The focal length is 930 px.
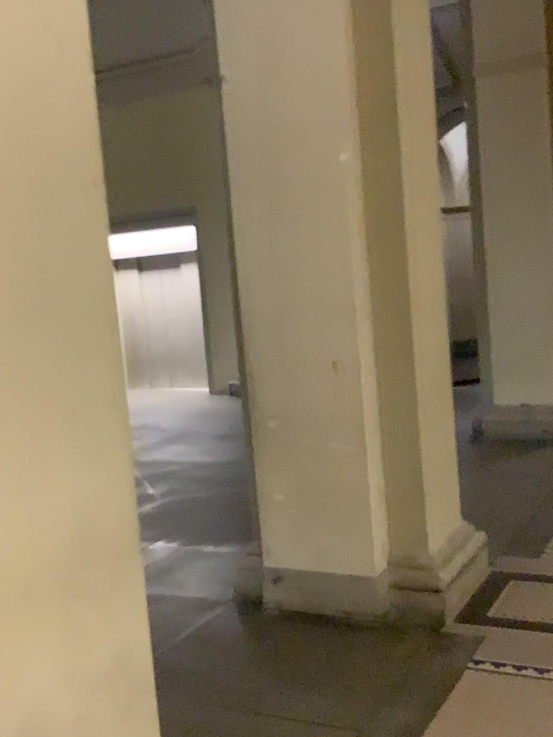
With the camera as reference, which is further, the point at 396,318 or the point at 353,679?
the point at 396,318

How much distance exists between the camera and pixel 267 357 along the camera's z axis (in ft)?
13.6

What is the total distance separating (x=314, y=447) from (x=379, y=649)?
90 cm

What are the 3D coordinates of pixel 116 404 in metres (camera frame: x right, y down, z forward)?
(-0.37, 0.08, 2.15)

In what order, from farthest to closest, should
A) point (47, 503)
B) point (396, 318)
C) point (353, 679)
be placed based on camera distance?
point (396, 318) → point (353, 679) → point (47, 503)

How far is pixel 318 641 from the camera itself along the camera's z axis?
13.0 feet

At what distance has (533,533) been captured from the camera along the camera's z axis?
498cm

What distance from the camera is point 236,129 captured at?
4.08 metres

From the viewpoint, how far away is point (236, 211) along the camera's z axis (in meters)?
4.14

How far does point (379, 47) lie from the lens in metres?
3.93

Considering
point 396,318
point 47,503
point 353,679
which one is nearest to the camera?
point 47,503

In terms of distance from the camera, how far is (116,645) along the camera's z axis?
2122 mm

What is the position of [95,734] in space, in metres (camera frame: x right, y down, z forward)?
(-0.40, 0.82, 2.04)

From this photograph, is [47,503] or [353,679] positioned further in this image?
[353,679]

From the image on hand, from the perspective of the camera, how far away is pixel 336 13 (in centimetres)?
385

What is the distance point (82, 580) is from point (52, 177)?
883 millimetres

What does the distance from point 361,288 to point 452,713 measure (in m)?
1.75

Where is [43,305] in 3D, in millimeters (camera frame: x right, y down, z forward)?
(-493, -133, 1947)

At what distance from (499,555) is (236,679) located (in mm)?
1748

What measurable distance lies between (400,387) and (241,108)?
143cm

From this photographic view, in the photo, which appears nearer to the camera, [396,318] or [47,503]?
[47,503]

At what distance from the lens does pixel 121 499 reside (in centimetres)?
214

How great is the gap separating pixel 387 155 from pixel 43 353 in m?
2.49
